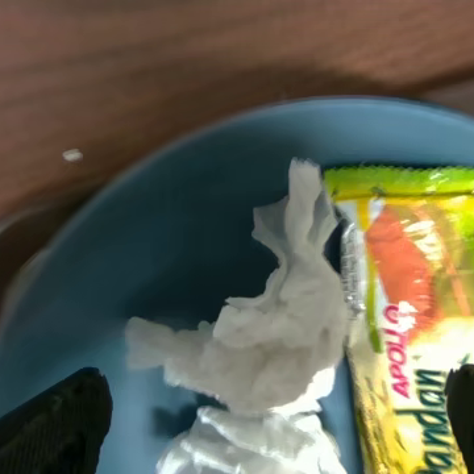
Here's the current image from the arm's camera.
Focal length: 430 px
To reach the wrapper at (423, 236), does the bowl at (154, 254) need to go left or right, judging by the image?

Right

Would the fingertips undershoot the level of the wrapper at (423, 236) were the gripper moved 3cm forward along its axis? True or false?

True

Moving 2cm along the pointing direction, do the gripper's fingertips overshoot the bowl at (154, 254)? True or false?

False

